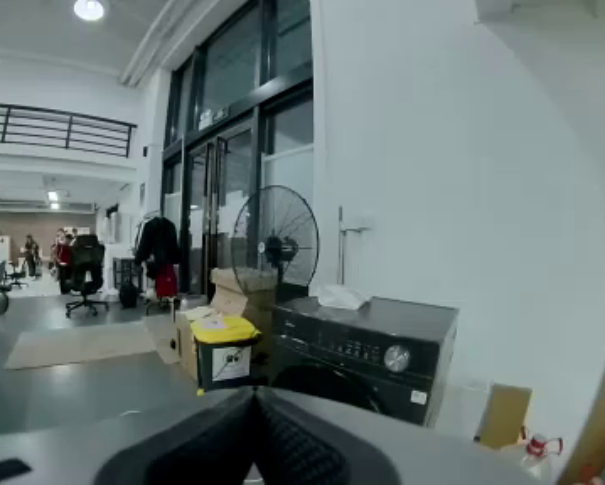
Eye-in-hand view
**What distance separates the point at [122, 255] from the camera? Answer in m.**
I'd estimate 4.123 m.

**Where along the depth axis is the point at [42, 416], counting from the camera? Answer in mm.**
About 815 mm from the camera.

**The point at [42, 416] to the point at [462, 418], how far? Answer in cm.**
approx 226.4 cm

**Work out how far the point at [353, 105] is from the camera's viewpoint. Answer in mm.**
About 1618 mm.

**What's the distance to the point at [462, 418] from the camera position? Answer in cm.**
Roughly 90.5 cm from the viewpoint.

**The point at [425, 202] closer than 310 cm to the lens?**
yes

